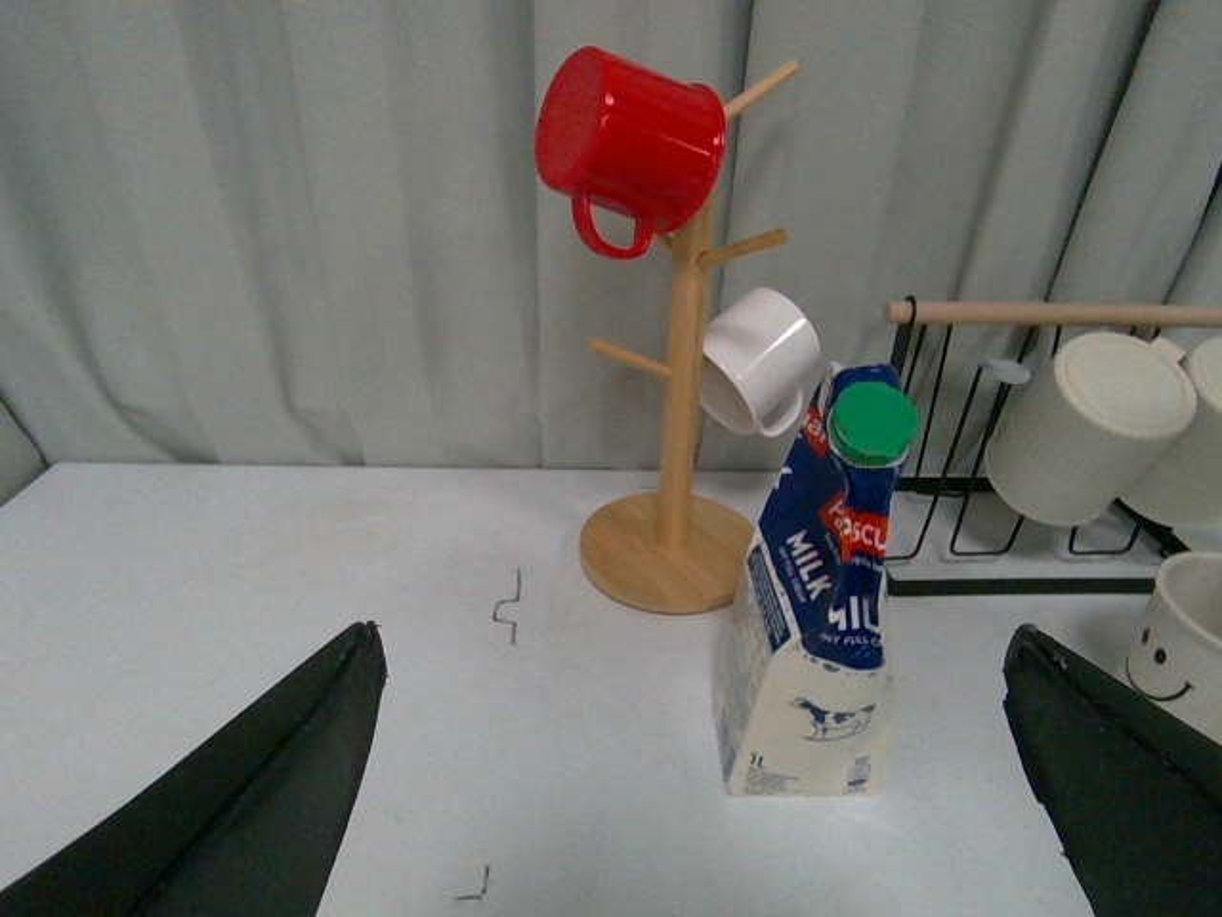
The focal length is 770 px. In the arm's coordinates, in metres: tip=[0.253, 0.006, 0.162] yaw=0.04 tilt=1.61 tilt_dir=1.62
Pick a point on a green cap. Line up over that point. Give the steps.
Green cap: at (875, 419)
Spot straight below the gripper: below the image
Error right in the image ≈ 0.091 m
Error up in the image ≈ 0.179 m
Image right, in the arm's axes = (cos(yaw), sin(yaw)) = (cos(0.04), sin(0.04)) = (0.999, 0.040)
Image up, in the arm's axes = (-sin(yaw), cos(yaw)) = (-0.040, 0.999)
Move = error right × image right + error up × image up = 0.091 × (0.999, 0.040) + 0.179 × (-0.040, 0.999) = (0.084, 0.182) m
Target = tip + move = (0.253, 0.006) + (0.084, 0.182) = (0.337, 0.188) m
Distance to move = √(0.084² + 0.182²) = 0.200 m
Lined up already (within 0.02 m)? 0.200 ≥ 0.02, so no
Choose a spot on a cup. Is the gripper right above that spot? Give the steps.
Cup: at (631, 138)
Spot straight below the gripper: below the image
Error right in the image ≈ -0.001 m
Error up in the image ≈ 0.304 m
Image right, in the arm's axes = (cos(yaw), sin(yaw)) = (cos(0.04), sin(0.04)) = (0.999, 0.040)
Image up, in the arm's axes = (-sin(yaw), cos(yaw)) = (-0.040, 0.999)
Move = error right × image right + error up × image up = -0.001 × (0.999, 0.040) + 0.304 × (-0.040, 0.999) = (-0.013, 0.304) m
Target = tip + move = (0.253, 0.006) + (-0.013, 0.304) = (0.240, 0.310) m
Distance to move = √((-0.013)² + 0.304²) = 0.304 m
Lined up (within 0.02 m)? 0.304 ≥ 0.02, so no
